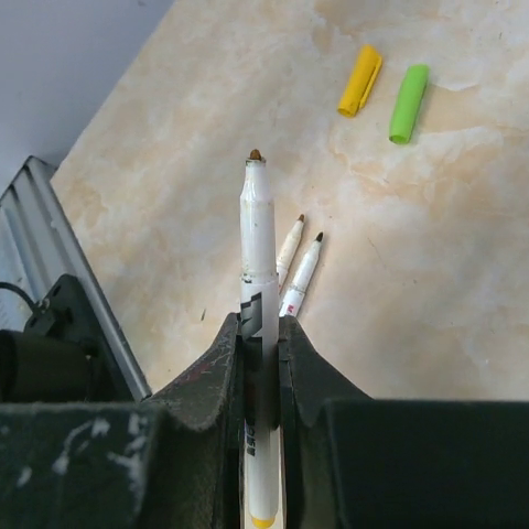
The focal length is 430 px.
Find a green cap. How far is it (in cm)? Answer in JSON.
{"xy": [414, 82], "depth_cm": 22.8}
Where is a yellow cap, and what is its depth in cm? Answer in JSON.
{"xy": [368, 65], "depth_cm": 24.9}
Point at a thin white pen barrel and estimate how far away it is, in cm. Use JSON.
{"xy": [260, 281], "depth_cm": 11.6}
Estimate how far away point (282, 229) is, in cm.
26.0
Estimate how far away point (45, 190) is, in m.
0.454
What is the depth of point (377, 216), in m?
0.228
